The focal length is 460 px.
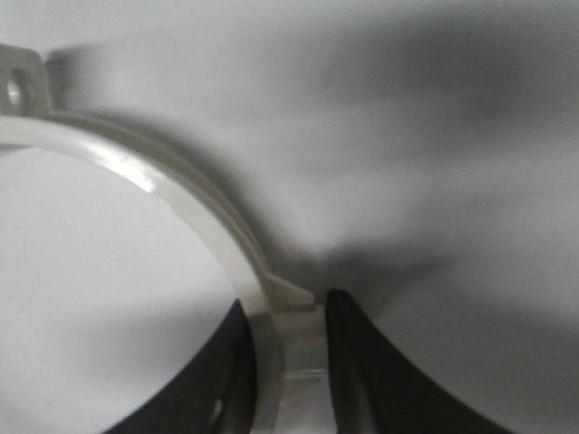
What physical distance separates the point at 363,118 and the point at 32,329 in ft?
0.379

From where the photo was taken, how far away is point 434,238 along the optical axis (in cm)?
11.9

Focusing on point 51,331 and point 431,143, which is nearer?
point 431,143

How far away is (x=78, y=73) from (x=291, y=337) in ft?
0.286

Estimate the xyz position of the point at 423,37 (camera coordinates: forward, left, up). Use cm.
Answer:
(10.9, -3.2, 4.3)

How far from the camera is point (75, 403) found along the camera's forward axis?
144 mm

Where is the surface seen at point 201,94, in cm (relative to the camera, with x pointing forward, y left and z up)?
(11.8, 2.3, 3.2)

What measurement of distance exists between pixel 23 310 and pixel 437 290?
0.121 m

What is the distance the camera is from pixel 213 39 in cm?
11.5

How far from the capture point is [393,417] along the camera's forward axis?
6.5cm

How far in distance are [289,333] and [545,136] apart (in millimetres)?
78

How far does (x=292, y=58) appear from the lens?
0.114m

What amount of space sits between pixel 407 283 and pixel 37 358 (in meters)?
0.113

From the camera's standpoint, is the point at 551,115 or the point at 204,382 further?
the point at 551,115

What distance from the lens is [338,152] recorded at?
4.62 inches

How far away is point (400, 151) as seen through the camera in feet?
0.380

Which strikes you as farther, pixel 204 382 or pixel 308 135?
pixel 308 135

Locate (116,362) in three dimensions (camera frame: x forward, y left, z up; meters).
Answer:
(0.140, 0.052, -0.044)

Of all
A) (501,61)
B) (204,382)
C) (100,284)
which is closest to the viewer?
(204,382)

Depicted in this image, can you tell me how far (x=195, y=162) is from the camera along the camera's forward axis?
0.122 metres

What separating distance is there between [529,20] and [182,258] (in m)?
0.106

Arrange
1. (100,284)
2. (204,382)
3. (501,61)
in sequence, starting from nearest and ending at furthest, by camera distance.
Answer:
(204,382) → (501,61) → (100,284)

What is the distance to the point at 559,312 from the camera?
11.9cm
